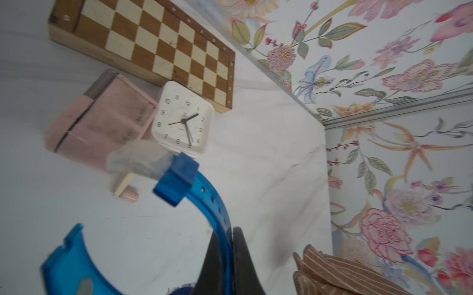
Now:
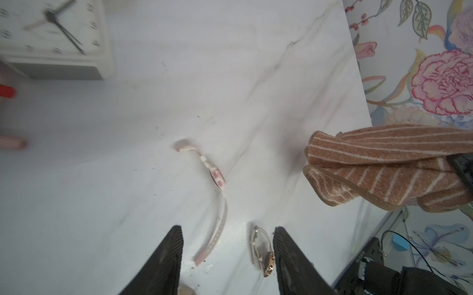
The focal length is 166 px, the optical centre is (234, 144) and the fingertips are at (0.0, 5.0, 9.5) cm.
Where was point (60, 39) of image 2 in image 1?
[183, 134]
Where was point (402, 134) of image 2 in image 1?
[369, 276]
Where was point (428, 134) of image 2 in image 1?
[385, 284]
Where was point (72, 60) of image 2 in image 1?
[182, 148]
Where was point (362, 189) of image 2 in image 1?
out of view
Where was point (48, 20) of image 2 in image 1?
[181, 122]
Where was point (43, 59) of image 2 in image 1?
[168, 146]
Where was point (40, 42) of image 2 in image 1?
[172, 134]
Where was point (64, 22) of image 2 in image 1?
[188, 125]
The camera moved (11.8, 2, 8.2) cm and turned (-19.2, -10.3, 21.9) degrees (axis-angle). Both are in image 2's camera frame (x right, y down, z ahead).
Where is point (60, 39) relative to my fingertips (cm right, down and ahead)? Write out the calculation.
Same point in image 1: (183, 134)
Lens distortion: small
Corrected for the turn = (183, 134) rotated by (19.2, 10.3, -21.9) degrees = (201, 93)
Shift in x = 201 − 60 = 141 px
Pixels from centre = 201 − 234 = -33 px
Depth = (focal length × move right − pixels from centre × move ahead) / shift = (166 × 11.8 − (-33) × 8.2) / 141 = (1958.8 − (-270.6)) / 141 = 2229.4 / 141 = 15.8 cm
Right of the camera ≈ -16.6 cm
Down from the camera ≈ -9.4 cm
From the fingertips = (right, down, depth) − fingertips = (-16.6, -9.4, 15.8) − (0.0, 5.0, 9.5) = (-16.6, -14.4, 6.3) cm
Between the fingers? no
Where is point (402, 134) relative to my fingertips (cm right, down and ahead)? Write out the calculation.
Same point in image 1: (369, 276)
Lens distortion: small, but non-square pixels can throw off triangulation
Depth ≈ 19.7 cm
Right of the camera = (x − centre x) × depth / focal length = (402 − 234) × 19.7 / 166 = 19.9 cm
Down from the camera = (y − centre y) × depth / focal length = (134 − 144) × 19.7 / 166 = -1.2 cm
From the fingertips = (right, down, depth) − fingertips = (19.9, -1.2, 19.7) − (0.0, 5.0, 9.5) = (19.9, -6.2, 10.2) cm
Between the fingers? no
